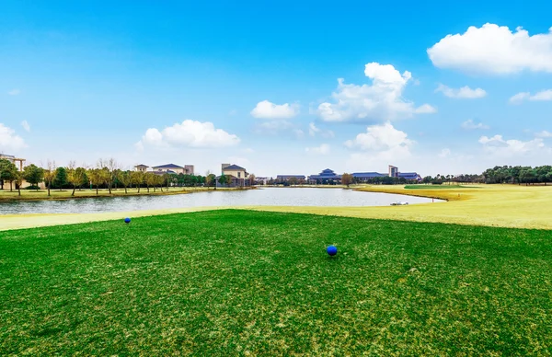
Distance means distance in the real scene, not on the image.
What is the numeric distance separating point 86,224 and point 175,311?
14.8 m

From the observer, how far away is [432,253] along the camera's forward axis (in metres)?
10.2

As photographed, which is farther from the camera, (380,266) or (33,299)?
(380,266)

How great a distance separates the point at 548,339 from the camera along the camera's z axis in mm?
4895

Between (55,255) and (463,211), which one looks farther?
(463,211)

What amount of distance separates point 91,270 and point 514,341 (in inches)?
392

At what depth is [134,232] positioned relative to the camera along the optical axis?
1472cm

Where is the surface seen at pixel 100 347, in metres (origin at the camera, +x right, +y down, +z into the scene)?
(-2.79, 2.69, 4.70)

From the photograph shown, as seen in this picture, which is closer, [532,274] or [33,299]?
[33,299]

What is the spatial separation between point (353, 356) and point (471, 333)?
7.56 ft

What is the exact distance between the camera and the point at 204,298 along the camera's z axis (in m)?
6.56

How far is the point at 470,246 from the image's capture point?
11.3m

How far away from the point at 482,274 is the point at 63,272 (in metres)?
11.6

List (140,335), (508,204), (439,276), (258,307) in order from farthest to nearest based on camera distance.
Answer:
(508,204) > (439,276) > (258,307) > (140,335)

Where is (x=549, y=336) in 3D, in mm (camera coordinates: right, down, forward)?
(4614, 2660, 4973)

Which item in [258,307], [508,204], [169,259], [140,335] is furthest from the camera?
[508,204]

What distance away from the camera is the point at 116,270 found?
28.3 ft

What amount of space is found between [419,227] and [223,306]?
12724mm

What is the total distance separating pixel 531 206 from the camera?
30891mm

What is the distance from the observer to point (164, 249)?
11055mm

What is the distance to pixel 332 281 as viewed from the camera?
7609 mm

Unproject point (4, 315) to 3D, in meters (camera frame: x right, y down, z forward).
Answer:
(-5.28, 2.65, 5.73)

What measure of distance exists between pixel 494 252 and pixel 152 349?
36.8 ft
